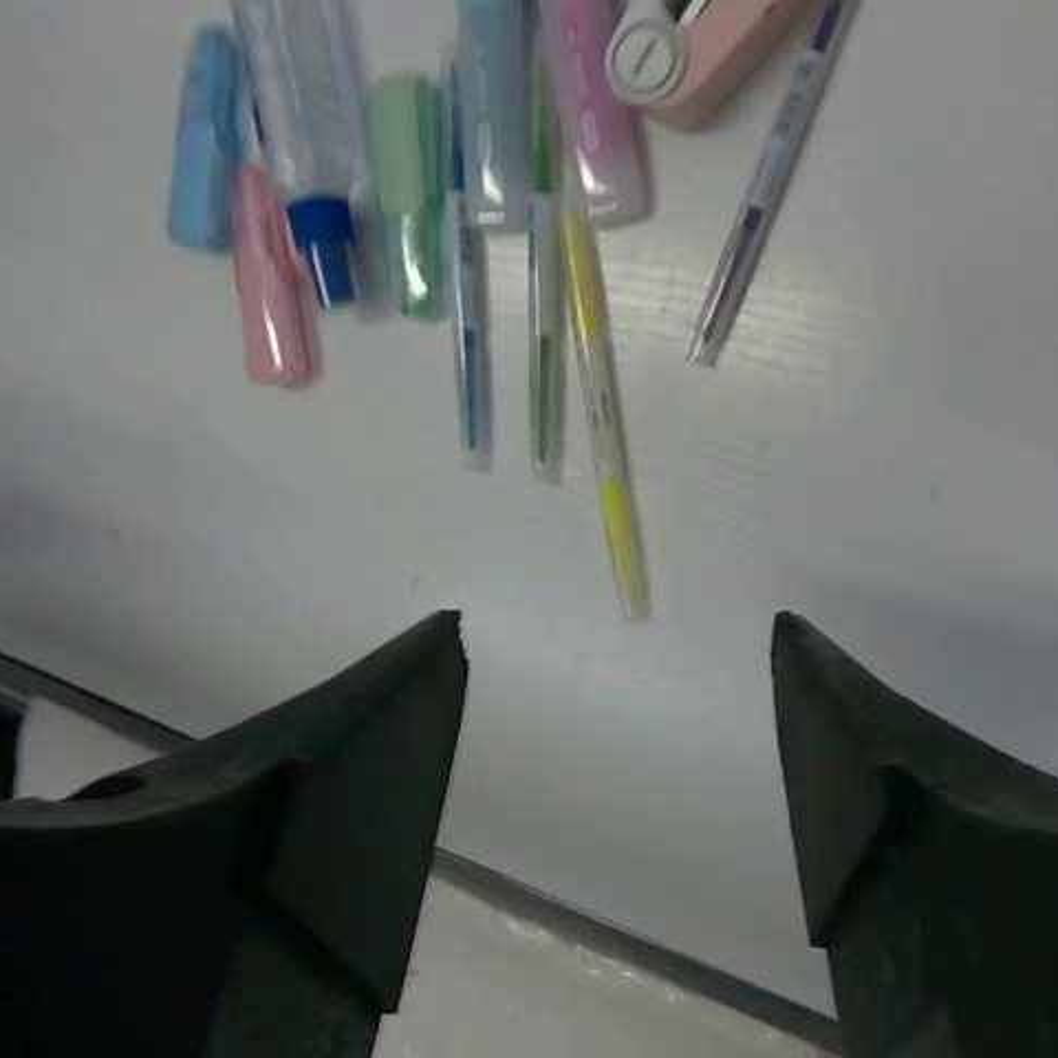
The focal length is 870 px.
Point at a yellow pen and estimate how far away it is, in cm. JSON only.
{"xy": [578, 243], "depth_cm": 30.0}
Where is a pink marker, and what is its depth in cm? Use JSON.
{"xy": [274, 303], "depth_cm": 33.8}
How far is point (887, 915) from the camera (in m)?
0.075
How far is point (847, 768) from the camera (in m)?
0.090
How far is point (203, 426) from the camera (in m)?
0.371
